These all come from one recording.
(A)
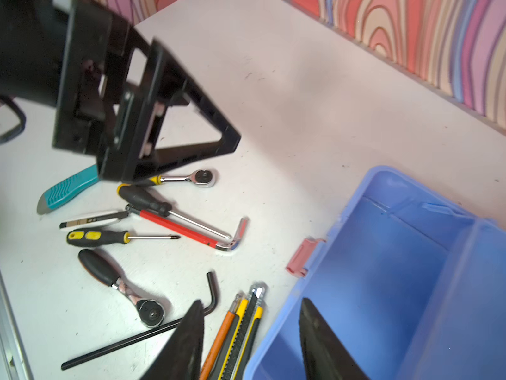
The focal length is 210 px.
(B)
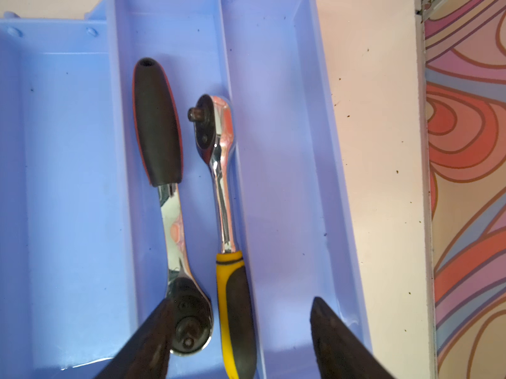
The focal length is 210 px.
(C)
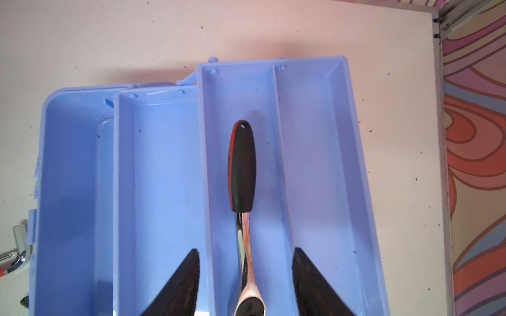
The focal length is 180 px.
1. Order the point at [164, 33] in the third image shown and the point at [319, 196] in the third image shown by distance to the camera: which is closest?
The point at [319, 196] in the third image shown.
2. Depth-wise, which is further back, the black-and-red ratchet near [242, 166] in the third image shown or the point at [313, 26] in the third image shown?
The point at [313, 26] in the third image shown.
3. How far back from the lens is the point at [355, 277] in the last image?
About 14.4 cm.
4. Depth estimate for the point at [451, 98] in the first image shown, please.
About 39.3 cm.
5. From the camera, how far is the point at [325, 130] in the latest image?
About 15.9 cm.
